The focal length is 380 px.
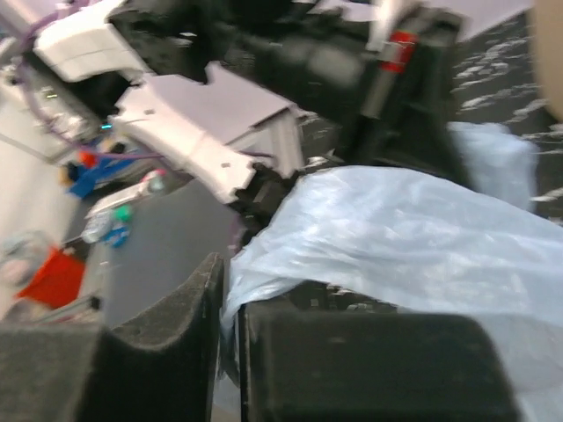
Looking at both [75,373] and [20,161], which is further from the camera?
[20,161]

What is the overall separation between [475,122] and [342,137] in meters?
0.432

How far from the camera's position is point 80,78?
0.415 meters

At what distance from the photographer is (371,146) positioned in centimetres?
23.9

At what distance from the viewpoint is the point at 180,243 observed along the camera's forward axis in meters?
0.770

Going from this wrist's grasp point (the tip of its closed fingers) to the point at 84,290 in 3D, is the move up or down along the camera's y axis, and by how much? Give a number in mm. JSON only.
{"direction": "down", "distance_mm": 166}

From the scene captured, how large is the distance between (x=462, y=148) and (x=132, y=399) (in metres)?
0.237

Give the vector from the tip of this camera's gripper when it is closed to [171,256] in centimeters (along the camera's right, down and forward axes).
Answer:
(-20.5, 7.3, 61.4)

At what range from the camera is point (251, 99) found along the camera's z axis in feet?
2.655

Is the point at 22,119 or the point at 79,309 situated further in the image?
the point at 22,119

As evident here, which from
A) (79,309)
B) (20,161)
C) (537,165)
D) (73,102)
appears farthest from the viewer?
(20,161)

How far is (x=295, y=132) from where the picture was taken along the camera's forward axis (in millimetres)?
783

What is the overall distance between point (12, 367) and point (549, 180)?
573 millimetres

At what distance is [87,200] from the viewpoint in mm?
2677

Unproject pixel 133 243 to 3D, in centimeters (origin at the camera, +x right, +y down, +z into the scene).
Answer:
(-34.4, 7.4, 85.6)

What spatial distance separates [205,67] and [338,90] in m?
0.106

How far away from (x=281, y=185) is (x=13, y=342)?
1.705 ft

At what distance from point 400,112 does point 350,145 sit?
0.035 m

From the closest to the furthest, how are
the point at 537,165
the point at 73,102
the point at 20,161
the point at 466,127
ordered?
the point at 466,127, the point at 73,102, the point at 537,165, the point at 20,161

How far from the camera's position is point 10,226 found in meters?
2.199

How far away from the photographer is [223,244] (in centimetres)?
70.1

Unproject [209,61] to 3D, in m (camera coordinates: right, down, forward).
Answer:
(-0.052, -0.108, 0.274)

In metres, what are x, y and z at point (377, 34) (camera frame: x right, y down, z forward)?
(0.048, -0.090, 0.198)

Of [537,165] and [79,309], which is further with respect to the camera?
[79,309]

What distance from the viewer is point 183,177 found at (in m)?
0.875

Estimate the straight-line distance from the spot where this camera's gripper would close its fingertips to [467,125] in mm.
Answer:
175

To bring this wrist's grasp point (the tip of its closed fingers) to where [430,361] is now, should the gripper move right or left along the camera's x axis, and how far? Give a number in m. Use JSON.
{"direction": "right", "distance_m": 0.033}
